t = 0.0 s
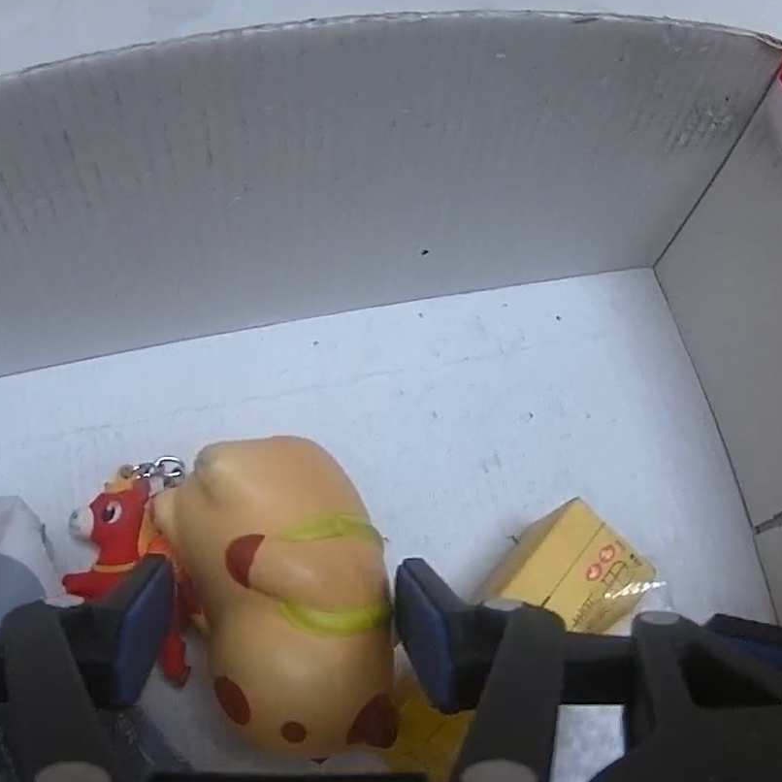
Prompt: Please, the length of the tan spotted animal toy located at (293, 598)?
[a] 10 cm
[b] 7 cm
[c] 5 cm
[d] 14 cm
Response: [b]

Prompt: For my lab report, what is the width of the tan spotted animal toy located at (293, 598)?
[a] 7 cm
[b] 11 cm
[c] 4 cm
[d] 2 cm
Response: [c]

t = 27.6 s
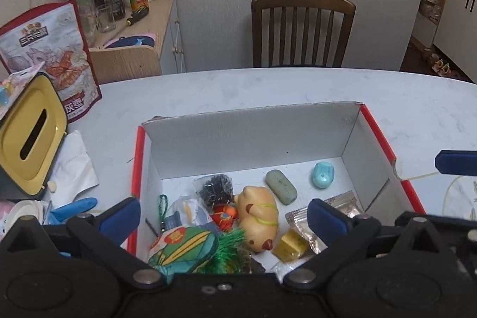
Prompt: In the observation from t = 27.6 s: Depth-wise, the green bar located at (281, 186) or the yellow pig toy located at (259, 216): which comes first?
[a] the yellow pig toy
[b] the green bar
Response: [a]

